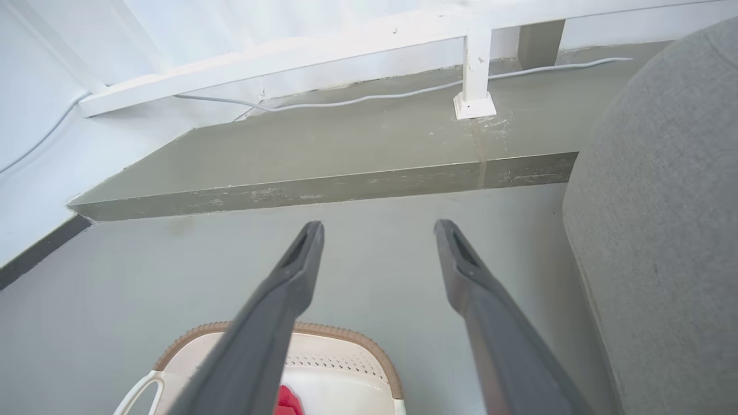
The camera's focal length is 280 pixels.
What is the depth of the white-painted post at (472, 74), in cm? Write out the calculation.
Real size ≈ 15.5 cm
Edge pixels: (470, 29), (475, 117)
Size in the image = √((475 − 470)² + (117 − 29)²) = 88 px
Depth = focal length × real size ÷ size in the image = 280 × 15.5 ÷ 88 = 49.3 cm
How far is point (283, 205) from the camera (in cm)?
61.7
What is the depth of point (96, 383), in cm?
47.0
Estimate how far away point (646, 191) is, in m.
0.20
